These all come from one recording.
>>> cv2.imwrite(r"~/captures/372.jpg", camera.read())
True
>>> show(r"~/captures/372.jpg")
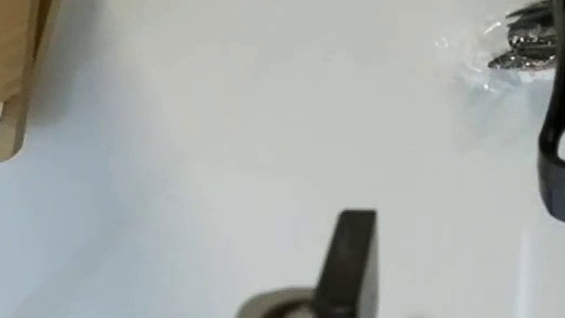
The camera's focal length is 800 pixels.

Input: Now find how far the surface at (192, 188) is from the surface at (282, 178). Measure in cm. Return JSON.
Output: {"result_cm": 6.7}
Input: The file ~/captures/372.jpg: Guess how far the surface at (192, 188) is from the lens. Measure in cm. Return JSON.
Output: {"result_cm": 57.6}
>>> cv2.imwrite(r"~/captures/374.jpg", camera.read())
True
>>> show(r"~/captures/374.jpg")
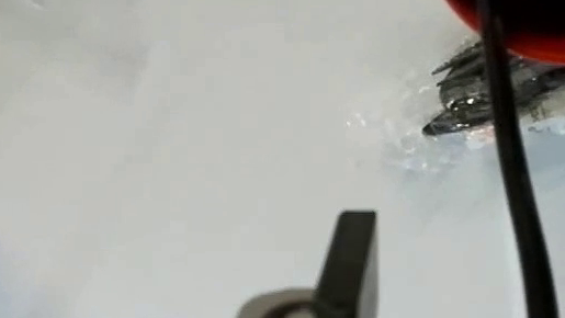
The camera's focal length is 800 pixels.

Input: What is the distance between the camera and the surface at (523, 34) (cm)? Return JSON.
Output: {"result_cm": 21.7}
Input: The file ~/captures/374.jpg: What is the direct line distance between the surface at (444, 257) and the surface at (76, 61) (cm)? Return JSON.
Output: {"result_cm": 19.3}
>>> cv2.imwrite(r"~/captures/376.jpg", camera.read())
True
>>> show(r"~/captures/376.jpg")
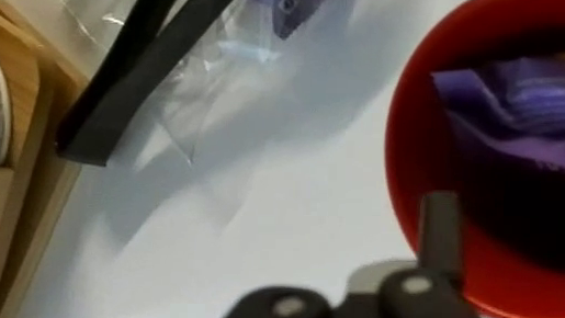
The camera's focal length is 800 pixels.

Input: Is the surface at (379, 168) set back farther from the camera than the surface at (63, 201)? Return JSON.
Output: {"result": false}
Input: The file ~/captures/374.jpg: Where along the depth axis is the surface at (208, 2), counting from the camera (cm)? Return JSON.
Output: {"result_cm": 34.4}
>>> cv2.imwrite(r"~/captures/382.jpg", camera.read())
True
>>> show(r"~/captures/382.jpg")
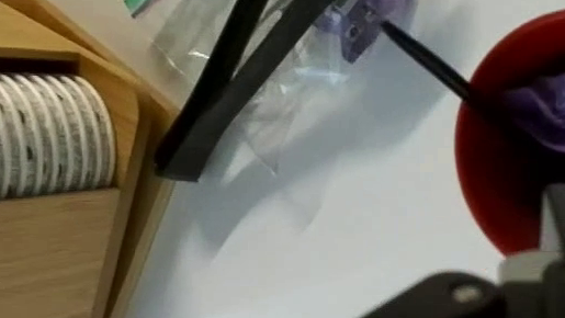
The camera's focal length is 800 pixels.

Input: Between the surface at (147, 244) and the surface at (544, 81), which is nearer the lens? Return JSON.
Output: {"result": "surface at (544, 81)"}
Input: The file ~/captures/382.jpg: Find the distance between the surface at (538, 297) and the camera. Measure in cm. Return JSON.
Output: {"result_cm": 12.3}
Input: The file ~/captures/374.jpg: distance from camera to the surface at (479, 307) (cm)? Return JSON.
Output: {"result_cm": 41.5}
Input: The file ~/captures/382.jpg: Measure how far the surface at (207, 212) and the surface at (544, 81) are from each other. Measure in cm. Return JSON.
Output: {"result_cm": 28.4}
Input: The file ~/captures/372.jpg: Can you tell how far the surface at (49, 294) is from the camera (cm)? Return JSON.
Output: {"result_cm": 67.0}
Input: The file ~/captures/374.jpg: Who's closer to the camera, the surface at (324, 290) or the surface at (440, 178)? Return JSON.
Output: {"result": "surface at (324, 290)"}
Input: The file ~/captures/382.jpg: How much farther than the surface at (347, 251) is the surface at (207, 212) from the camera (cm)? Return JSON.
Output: {"result_cm": 7.0}
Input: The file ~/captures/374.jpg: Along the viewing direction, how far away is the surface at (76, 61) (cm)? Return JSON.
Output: {"result_cm": 37.1}
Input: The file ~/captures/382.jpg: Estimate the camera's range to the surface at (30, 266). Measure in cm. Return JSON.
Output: {"result_cm": 48.0}
